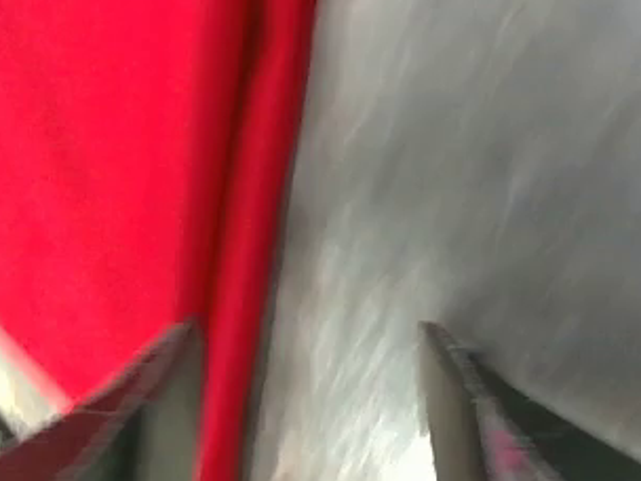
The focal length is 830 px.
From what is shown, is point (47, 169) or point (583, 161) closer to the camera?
point (583, 161)

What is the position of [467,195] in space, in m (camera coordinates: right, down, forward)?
(0.025, -0.008, 0.140)

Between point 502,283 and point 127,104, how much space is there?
0.100 meters

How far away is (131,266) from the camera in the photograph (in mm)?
214

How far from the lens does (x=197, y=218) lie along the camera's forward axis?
0.181m

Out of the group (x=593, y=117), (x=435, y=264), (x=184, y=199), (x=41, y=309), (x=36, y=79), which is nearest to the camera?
(x=593, y=117)

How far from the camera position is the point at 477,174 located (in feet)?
0.449

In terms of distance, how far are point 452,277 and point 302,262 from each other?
0.037 metres

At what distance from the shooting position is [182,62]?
6.81 inches

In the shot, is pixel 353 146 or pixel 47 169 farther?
pixel 47 169

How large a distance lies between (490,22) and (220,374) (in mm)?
104

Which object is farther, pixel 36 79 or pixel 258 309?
pixel 36 79

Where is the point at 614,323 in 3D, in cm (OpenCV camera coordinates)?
(4.6, 1.3, 12.8)

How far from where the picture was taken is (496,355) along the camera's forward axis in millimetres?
146

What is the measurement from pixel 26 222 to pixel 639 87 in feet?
0.621

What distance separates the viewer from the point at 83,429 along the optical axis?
3.85 inches

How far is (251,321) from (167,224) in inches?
1.22

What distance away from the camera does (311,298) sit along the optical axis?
0.570ft

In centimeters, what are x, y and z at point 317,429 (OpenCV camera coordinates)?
(-0.1, 4.2, 18.6)

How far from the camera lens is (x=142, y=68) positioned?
0.184 m

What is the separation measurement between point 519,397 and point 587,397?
3.3cm

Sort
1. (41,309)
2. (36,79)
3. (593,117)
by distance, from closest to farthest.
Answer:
(593,117)
(36,79)
(41,309)

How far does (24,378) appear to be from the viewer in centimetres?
28.7
